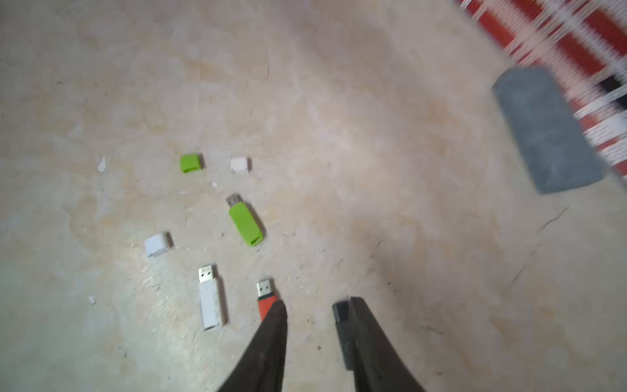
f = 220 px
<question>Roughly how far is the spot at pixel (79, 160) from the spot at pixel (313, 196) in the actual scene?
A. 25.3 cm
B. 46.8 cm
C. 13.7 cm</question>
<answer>A. 25.3 cm</answer>
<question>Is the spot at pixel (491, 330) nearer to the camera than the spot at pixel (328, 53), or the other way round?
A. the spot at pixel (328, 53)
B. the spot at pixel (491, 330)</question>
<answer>B. the spot at pixel (491, 330)</answer>
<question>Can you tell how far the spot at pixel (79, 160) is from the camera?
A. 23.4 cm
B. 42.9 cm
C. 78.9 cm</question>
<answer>A. 23.4 cm</answer>
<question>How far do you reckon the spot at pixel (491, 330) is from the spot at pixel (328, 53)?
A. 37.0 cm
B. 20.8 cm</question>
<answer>A. 37.0 cm</answer>
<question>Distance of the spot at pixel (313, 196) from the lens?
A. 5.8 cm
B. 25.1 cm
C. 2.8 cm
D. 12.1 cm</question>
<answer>B. 25.1 cm</answer>
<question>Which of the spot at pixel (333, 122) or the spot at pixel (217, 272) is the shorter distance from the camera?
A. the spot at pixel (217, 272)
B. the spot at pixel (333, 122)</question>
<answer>A. the spot at pixel (217, 272)</answer>
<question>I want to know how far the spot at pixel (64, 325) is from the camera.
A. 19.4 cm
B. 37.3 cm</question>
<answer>A. 19.4 cm</answer>
